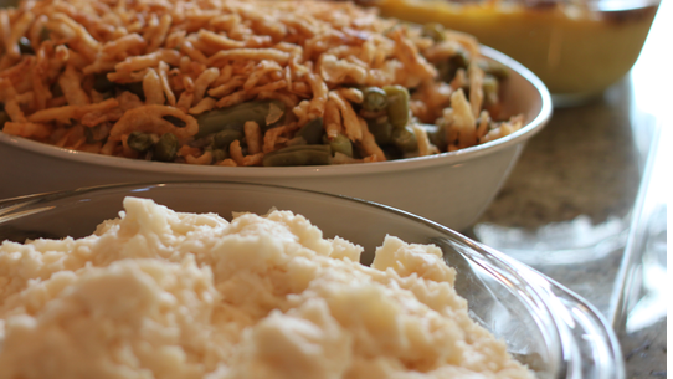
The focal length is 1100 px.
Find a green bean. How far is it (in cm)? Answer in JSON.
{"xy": [237, 116], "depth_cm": 41.9}
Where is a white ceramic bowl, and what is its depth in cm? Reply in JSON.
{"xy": [383, 180], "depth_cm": 40.2}
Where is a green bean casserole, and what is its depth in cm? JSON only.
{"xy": [232, 81], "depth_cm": 42.5}
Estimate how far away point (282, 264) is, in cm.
32.1
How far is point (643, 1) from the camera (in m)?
0.595
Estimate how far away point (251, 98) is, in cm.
42.4
